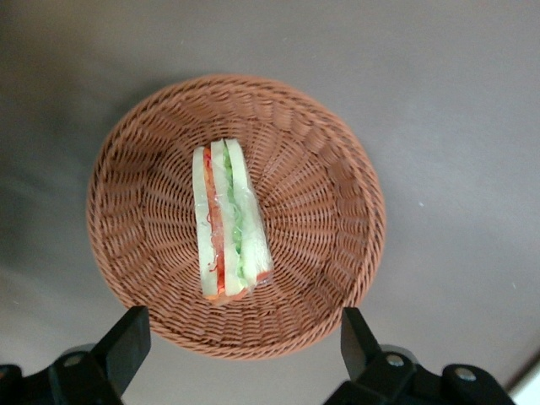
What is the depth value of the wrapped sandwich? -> 25.2 centimeters
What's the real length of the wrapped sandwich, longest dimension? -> 13.5 centimeters
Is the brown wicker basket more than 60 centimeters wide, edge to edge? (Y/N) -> N
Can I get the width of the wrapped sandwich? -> 5.1 centimeters
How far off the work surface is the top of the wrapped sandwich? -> 13.0 centimeters
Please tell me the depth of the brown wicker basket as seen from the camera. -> 34.5 centimeters
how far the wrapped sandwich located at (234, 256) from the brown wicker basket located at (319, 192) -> 13.2 centimeters
